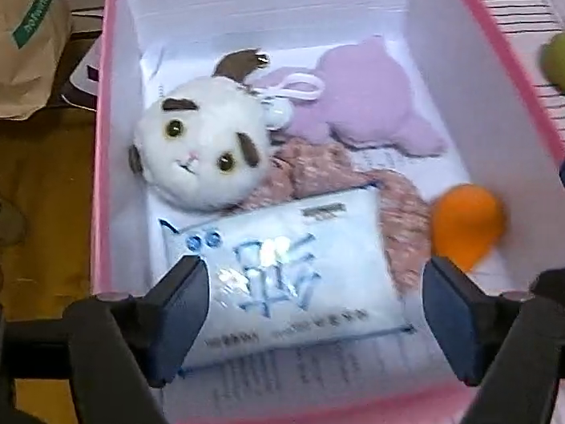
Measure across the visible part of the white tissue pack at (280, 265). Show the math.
Actual span ≈ 7.2 cm
Edge pixels: (270, 206), (295, 345)
Span in pixels = √((295 − 270)² + (345 − 206)²) = 141 px
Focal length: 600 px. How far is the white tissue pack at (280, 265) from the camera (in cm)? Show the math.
Distance = focal length × actual span ÷ span in pixels = 600 × 7.2 ÷ 141 = 30.6 cm
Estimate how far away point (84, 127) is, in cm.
123.6
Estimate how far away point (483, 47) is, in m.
0.314
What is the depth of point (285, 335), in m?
0.284
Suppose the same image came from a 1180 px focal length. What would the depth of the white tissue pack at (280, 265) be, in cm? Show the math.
Distance = focal length × actual span ÷ span in pixels = 1180 × 7.2 ÷ 141 = 60.3 cm
